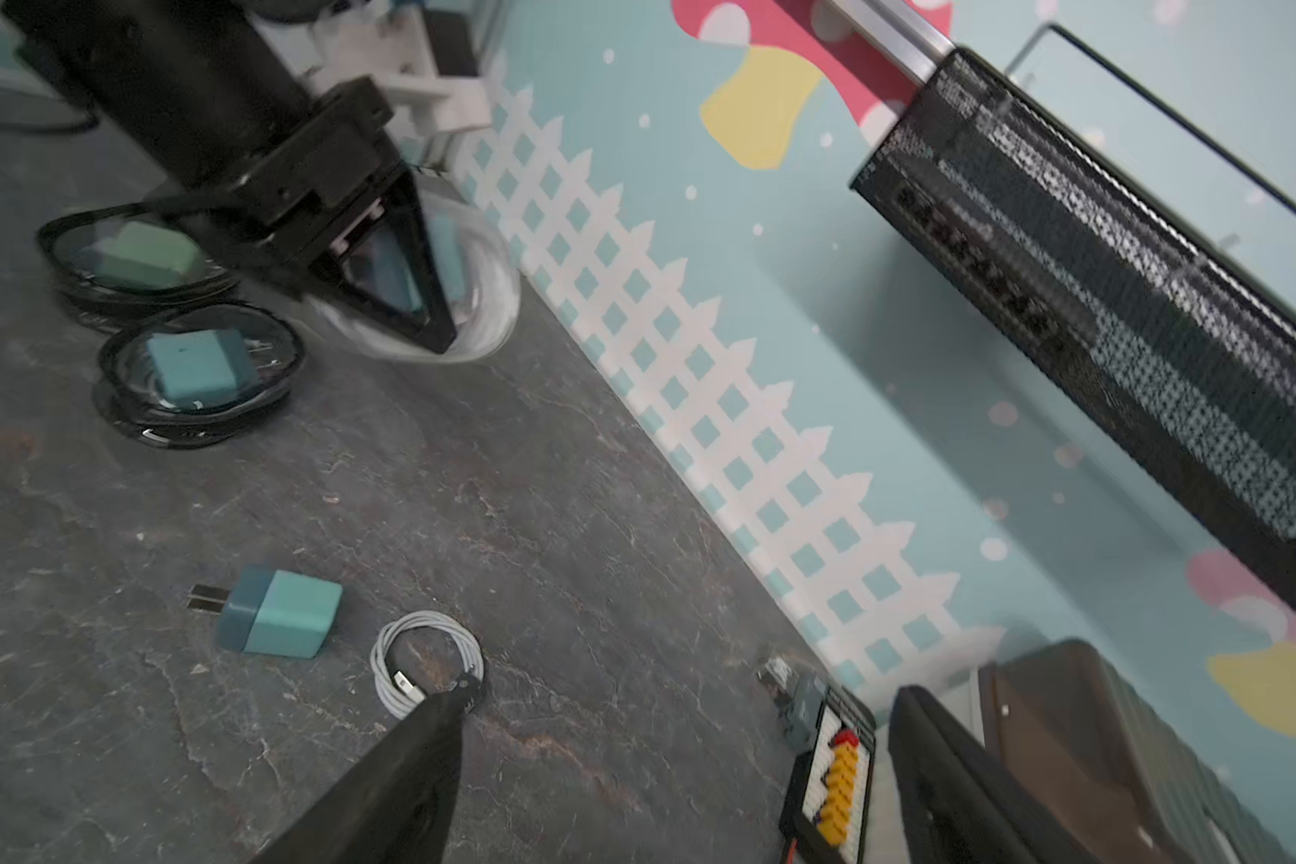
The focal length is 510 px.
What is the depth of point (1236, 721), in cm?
41.4
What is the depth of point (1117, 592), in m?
0.44
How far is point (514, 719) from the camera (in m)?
0.33
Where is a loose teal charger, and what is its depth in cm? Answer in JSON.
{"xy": [281, 611], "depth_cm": 25.4}
